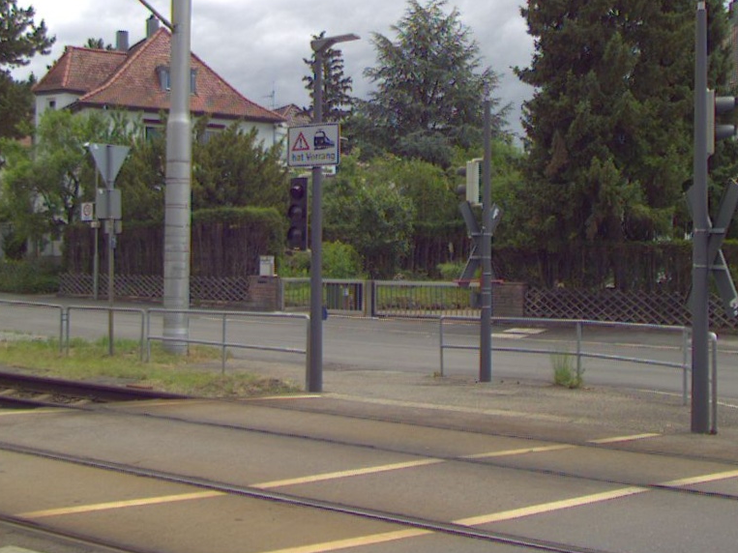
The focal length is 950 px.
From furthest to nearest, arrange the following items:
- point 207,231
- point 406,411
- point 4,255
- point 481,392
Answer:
point 4,255 → point 207,231 → point 481,392 → point 406,411

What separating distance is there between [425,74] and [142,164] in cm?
2371

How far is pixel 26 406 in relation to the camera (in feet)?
28.2

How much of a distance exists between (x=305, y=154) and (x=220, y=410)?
12.1 ft

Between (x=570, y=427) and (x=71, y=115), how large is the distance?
2966 centimetres

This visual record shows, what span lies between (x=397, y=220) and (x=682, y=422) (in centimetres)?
2377

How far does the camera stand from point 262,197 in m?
31.4

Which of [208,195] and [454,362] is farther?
[208,195]

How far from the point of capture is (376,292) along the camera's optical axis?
29878mm

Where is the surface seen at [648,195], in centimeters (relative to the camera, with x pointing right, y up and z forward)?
(673, 189, 2357)

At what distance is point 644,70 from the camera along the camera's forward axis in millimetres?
23042

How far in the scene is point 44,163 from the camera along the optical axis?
33.7 metres

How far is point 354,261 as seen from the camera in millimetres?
32623

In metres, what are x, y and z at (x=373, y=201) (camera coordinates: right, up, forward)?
(0.13, 2.44, 32.16)

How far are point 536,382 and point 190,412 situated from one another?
5386 mm

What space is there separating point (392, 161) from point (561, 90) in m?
21.1

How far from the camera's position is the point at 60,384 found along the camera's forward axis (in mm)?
11366

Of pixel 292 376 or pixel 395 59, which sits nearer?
pixel 292 376

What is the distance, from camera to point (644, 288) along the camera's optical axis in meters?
22.5

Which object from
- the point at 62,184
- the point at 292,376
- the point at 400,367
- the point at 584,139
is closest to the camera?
the point at 292,376

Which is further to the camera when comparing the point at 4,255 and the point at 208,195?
the point at 4,255

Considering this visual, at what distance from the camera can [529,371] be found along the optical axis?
558 inches

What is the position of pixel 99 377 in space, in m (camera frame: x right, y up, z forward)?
(-3.22, -1.15, 11.14)
